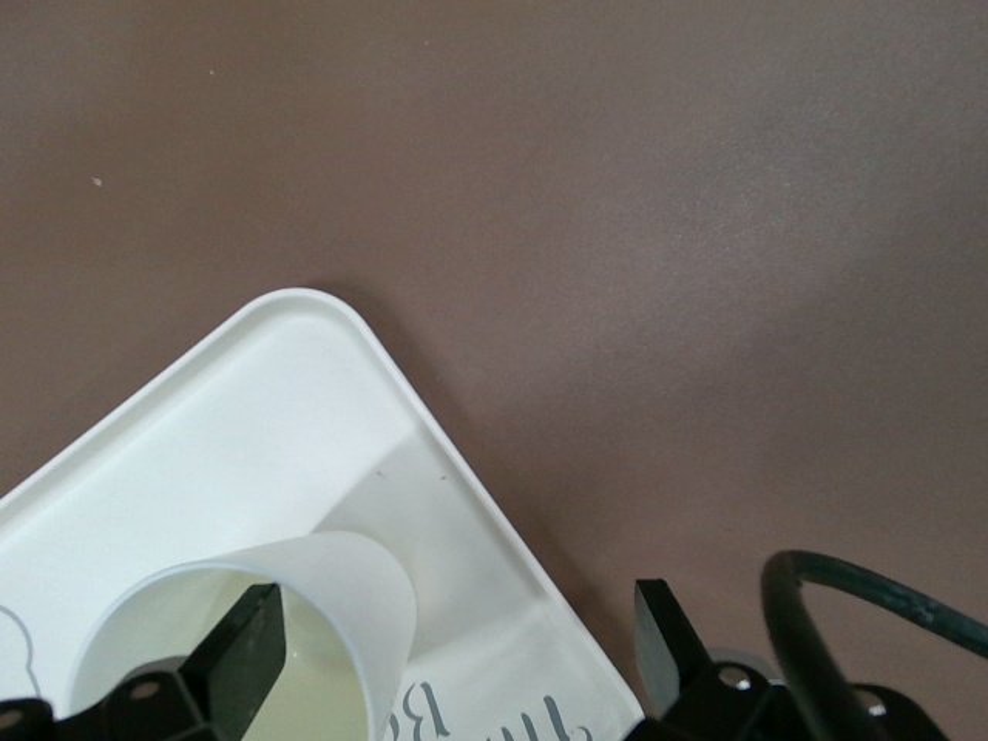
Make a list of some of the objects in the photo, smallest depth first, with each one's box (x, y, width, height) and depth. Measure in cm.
white cup: [71, 533, 346, 208], 16.1 cm
white plastic tray: [0, 289, 642, 452], 22.5 cm

